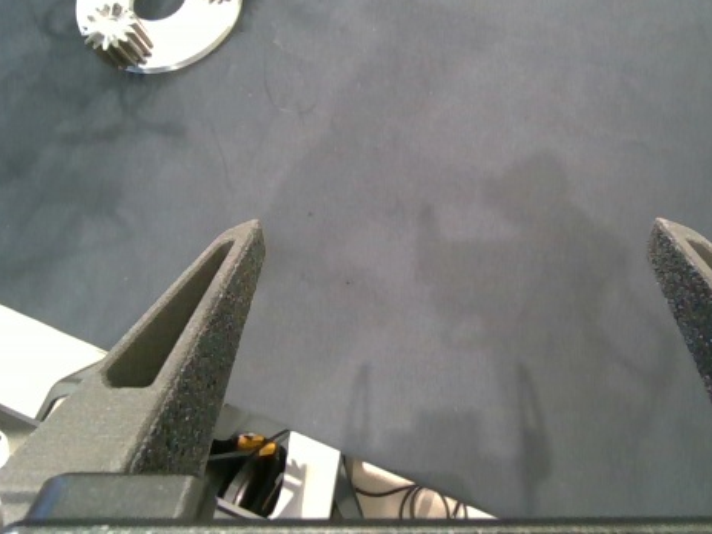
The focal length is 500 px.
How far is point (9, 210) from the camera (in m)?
0.37
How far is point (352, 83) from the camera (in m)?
0.39
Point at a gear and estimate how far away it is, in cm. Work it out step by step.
Position in the image: (118, 40)
Endpoints: (100, 55), (137, 18)
Span in pixels = sqrt((137 - 100)^2 + (55 - 18)^2) = 52 px
Real span: about 4.0 cm
Distance from the camera = focal length * real span / span in pixels = 500 * 4.0 / 52 = 38.5 cm
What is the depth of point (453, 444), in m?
0.32
